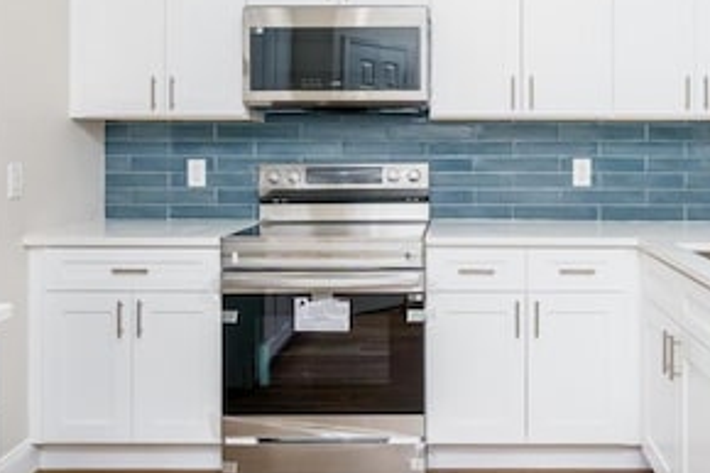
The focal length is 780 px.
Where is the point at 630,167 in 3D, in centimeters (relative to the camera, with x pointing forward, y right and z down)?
(331, 122, -30)

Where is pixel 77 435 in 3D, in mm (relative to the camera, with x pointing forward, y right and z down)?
(3082, -995, 702)

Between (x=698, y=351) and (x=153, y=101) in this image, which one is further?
(x=153, y=101)

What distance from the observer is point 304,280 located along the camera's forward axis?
2.84 meters

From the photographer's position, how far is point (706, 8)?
9.57 ft

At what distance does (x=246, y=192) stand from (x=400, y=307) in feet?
3.39

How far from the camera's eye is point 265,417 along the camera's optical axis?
2937mm

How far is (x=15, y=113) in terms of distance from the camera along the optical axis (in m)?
2.86

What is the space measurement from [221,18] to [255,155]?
2.07 ft

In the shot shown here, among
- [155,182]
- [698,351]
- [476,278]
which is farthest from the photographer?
[155,182]

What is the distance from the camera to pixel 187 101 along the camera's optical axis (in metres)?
3.23

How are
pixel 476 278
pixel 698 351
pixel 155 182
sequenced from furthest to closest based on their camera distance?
pixel 155 182, pixel 476 278, pixel 698 351

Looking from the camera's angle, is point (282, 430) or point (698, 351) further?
point (282, 430)

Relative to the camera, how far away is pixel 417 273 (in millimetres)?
2822

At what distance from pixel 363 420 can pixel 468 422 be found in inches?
15.4

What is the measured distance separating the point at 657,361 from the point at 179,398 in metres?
1.72

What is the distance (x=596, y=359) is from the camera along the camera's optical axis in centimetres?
286

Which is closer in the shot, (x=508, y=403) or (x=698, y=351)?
(x=698, y=351)

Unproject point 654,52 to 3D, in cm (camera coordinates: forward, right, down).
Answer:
(297, 122, -74)

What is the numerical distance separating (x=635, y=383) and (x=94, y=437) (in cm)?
199

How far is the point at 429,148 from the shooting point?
3.39 metres

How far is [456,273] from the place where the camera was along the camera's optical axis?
290 centimetres

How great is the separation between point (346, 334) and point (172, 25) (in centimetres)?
144
